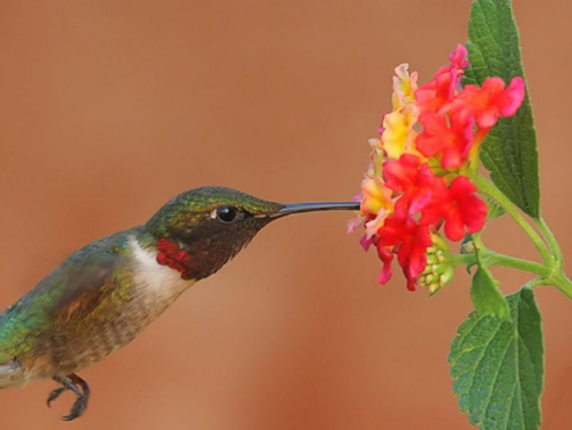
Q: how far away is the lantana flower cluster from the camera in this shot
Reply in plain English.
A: That's 205 millimetres.
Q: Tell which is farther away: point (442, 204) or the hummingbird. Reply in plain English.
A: The hummingbird is deeper.
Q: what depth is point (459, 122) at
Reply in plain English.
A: I'd estimate 205 millimetres.
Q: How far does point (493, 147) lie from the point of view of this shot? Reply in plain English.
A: It's about 221 millimetres away.
